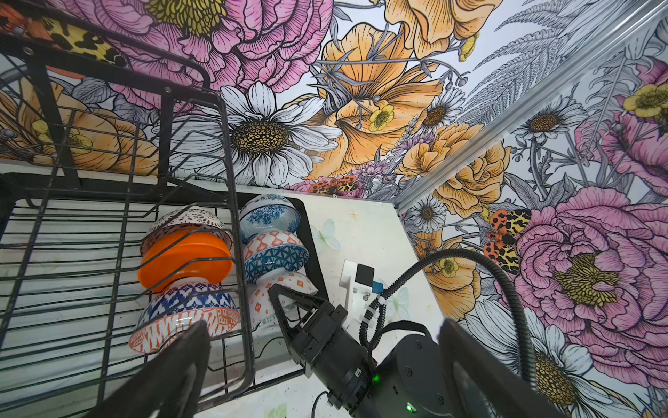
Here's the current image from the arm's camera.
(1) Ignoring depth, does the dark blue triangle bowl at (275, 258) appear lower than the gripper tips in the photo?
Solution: No.
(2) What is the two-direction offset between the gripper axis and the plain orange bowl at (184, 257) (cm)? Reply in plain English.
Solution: Aligning the claw with the plain orange bowl at (184, 257) in the gripper's frame takes 18.0cm left and 11.1cm down.
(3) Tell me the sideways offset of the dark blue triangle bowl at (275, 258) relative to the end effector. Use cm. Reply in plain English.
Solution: Relative to the jaws, the side-to-side position of the dark blue triangle bowl at (275, 258) is 7.5cm left.
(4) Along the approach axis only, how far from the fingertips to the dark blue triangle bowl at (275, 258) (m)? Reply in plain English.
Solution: To be level with the dark blue triangle bowl at (275, 258), the gripper must still advance 0.231m.
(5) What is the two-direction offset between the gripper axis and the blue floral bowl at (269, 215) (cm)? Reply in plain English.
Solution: The alignment correction needed for the blue floral bowl at (269, 215) in the tool frame is 10.7cm left and 14.6cm down.
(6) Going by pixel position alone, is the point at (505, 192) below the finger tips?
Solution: No.
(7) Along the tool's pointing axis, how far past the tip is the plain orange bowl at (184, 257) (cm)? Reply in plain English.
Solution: In the gripper's forward direction, the gap from the tips to the plain orange bowl at (184, 257) measures 18.4cm.
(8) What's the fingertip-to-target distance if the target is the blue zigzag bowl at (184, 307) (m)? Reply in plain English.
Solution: From the end effector fingertips to the blue zigzag bowl at (184, 307) it is 0.231m.
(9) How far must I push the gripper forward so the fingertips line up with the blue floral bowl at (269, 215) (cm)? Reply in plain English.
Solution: The fingertips would draw even with the blue floral bowl at (269, 215) after a forward move of 35.0cm.
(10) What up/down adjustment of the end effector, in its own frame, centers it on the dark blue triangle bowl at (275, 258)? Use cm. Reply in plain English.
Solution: For the arm to point straight at the dark blue triangle bowl at (275, 258), its up/down shift in the gripper's frame is 15.2cm down.
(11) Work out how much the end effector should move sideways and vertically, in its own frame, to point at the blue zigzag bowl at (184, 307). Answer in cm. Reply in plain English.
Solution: The in-plane displacement from the gripper axis to the blue zigzag bowl at (184, 307) amounts to 15.2cm left and 12.4cm down.
